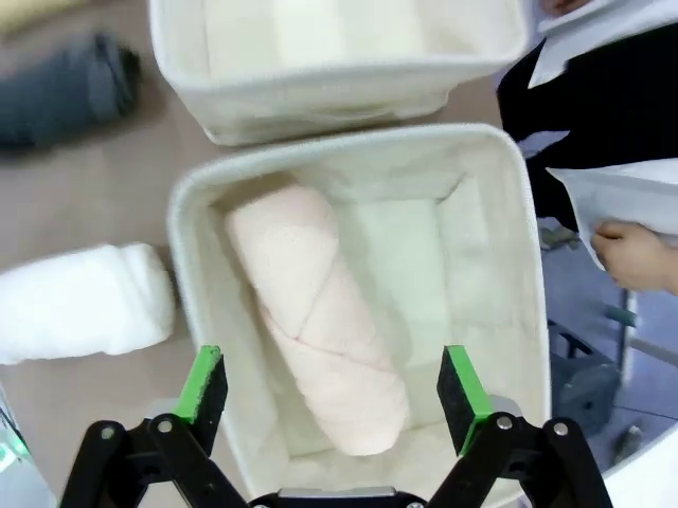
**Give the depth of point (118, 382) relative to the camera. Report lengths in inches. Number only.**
12.5

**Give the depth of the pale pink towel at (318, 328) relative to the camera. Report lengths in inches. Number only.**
10.2

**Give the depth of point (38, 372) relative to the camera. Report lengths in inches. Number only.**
11.9

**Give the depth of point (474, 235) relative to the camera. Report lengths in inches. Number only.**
12.1

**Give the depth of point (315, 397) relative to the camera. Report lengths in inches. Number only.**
10.9

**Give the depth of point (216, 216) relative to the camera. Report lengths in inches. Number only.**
10.5

